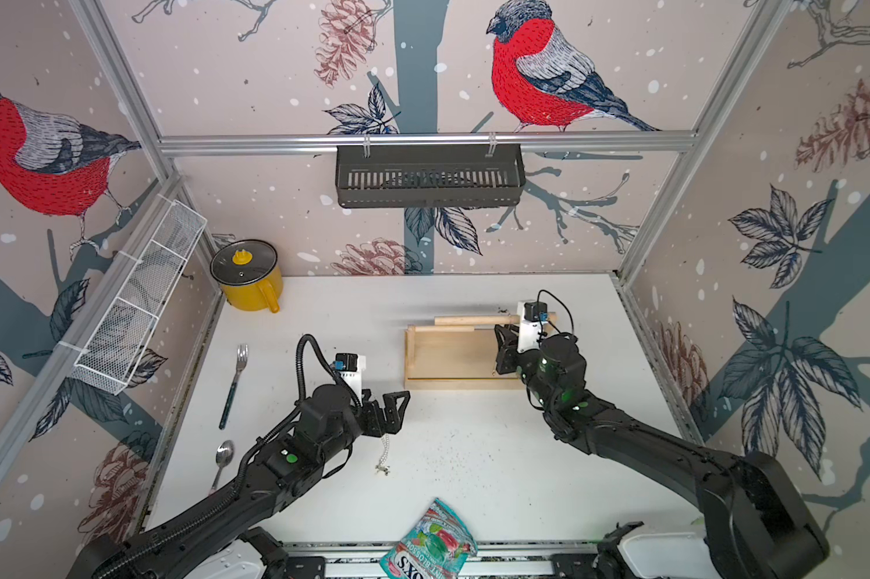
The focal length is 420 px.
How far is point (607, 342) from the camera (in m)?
1.090
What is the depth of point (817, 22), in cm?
66.7
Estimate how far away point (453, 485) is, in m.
0.859
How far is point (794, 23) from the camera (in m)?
0.733
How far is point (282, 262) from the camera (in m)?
1.225
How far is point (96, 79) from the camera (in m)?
0.792
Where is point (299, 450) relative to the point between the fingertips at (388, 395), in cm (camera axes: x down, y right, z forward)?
4.7, -12.8, -17.7
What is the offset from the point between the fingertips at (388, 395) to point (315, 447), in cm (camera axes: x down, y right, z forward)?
3.6, -9.9, -20.1
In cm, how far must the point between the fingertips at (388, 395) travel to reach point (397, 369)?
22.7
